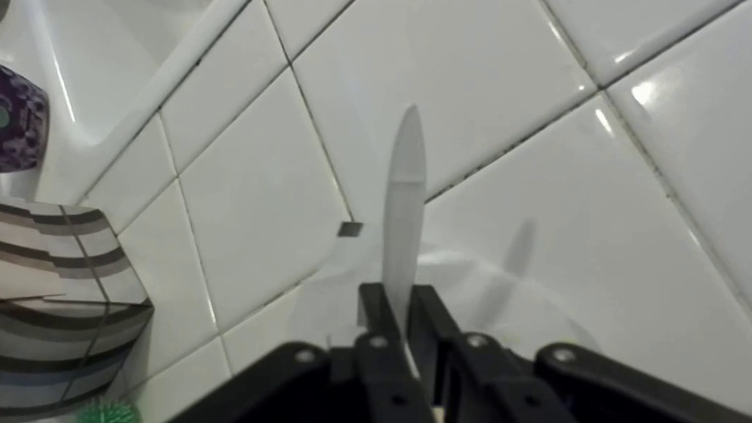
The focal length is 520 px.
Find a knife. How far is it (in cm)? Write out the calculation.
Location: (404, 207)
Endpoints: (383, 217), (423, 221)
Span in pixels = √((423 - 383)² + (221 - 217)²) = 40 px
Actual span ≈ 1.2 cm
Distance from the camera = focal length · actual span / span in pixels = 520 · 1.2 / 40 = 15.6 cm
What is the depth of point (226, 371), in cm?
30.6
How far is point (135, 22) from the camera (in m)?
0.641
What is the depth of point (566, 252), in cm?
19.1
